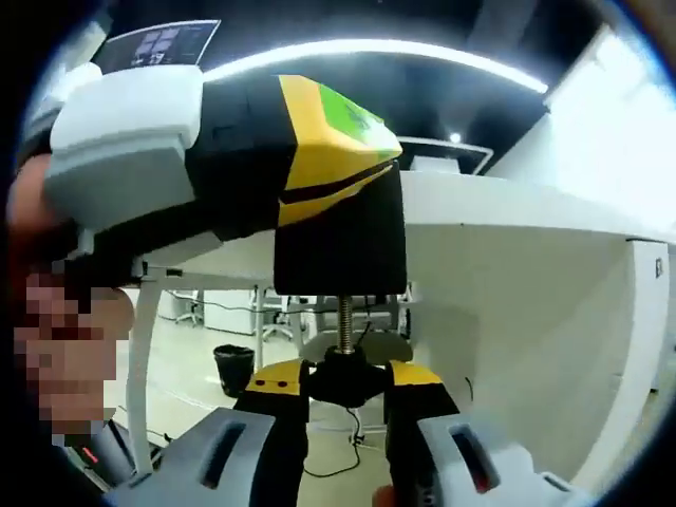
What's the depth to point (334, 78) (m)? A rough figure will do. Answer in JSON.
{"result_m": 2.06}
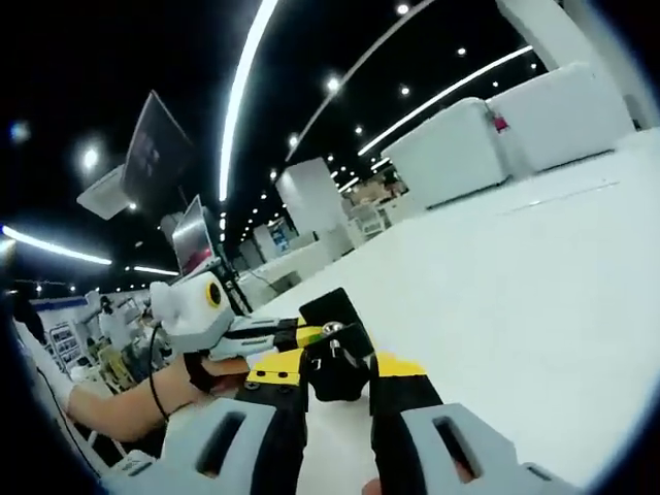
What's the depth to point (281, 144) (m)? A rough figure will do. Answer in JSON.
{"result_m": 3.97}
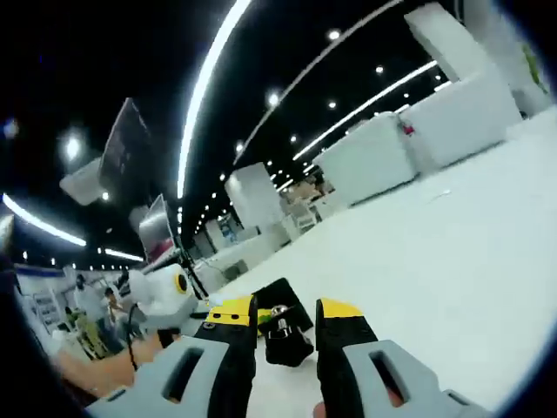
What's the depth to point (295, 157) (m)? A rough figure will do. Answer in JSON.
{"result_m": 5.00}
